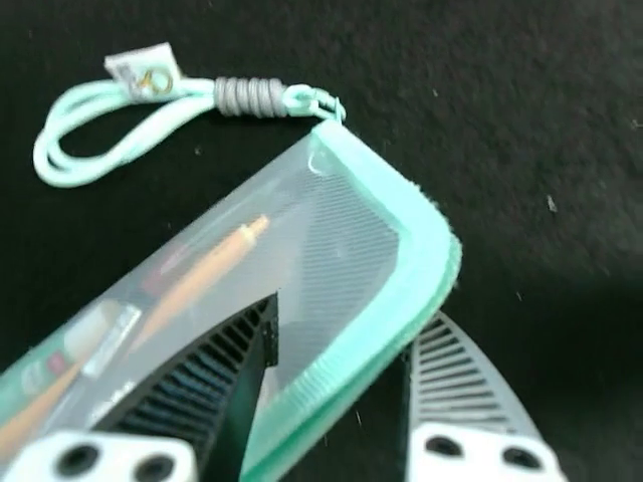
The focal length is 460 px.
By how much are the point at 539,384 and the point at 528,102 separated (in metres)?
0.123

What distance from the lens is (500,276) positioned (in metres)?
0.202

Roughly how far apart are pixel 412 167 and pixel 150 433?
0.162 metres

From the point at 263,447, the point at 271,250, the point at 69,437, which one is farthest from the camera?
the point at 271,250

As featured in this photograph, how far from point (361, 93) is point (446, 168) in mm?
53

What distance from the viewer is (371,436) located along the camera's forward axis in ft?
0.672

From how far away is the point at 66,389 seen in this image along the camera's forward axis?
0.195 meters

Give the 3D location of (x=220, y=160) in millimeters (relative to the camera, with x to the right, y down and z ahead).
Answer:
(-44, -37, 225)

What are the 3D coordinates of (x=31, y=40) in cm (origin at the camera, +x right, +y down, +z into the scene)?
(-14.9, -10.4, 24.4)

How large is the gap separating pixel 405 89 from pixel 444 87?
18 mm

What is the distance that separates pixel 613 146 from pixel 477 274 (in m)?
0.081

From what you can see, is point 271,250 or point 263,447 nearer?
point 263,447

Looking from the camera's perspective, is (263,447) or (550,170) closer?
(263,447)

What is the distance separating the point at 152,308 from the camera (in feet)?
0.650

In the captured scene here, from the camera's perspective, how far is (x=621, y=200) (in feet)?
0.646

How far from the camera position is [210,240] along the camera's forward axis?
20.2cm

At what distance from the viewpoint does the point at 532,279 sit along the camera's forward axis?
0.200 m

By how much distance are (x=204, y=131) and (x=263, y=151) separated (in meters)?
0.032

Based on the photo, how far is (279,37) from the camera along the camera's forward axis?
0.226 m

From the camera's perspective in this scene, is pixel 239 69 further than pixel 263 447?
Yes

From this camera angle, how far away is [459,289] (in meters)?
0.203

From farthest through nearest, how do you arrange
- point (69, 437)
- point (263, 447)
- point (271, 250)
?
point (271, 250) → point (263, 447) → point (69, 437)

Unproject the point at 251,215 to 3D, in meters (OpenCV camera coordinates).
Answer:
(-0.026, -0.009, 0.199)
